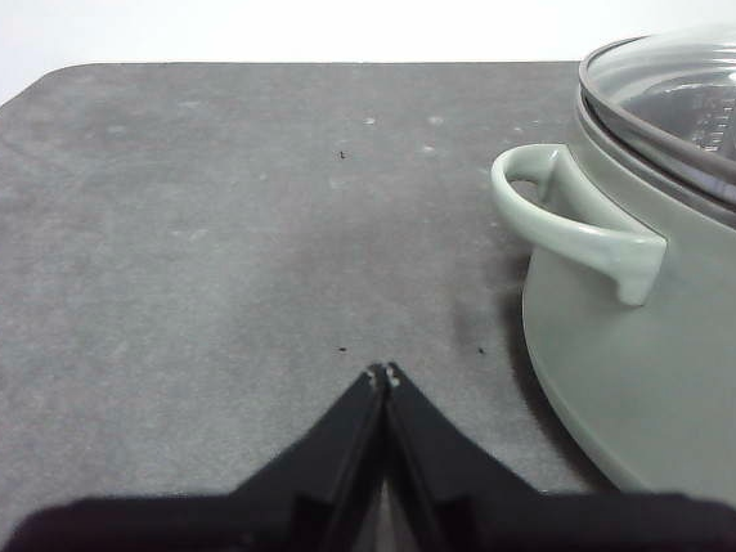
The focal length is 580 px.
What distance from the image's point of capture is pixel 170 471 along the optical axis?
25.0 cm

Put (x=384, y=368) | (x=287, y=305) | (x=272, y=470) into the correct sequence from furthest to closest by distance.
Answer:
(x=287, y=305), (x=384, y=368), (x=272, y=470)

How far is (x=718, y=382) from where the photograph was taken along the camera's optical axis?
0.539 ft

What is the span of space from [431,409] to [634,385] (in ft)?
0.39

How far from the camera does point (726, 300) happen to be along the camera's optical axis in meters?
0.16

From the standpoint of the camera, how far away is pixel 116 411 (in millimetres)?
276

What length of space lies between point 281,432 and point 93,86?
0.54 metres

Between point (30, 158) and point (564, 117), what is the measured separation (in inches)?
19.01

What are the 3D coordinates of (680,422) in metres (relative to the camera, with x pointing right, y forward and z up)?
(0.096, 0.179, -0.045)

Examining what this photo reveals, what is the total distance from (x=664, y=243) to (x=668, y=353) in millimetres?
34

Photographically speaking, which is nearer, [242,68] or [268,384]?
[268,384]

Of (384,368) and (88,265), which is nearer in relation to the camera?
(384,368)

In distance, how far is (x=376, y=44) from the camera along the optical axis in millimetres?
720

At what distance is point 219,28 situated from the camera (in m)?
0.70

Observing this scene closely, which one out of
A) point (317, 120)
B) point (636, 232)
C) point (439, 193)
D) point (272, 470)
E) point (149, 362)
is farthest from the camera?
point (317, 120)

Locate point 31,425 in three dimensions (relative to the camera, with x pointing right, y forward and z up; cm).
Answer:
(-15.2, 27.0, -6.7)

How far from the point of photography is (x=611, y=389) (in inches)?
8.03

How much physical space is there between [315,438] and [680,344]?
0.13 meters

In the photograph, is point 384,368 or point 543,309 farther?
point 543,309

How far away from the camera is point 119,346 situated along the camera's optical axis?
1.020ft

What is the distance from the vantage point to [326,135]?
53.6cm

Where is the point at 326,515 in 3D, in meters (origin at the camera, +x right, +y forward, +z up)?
(-0.005, 0.071, -0.029)

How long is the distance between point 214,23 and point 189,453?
588 millimetres
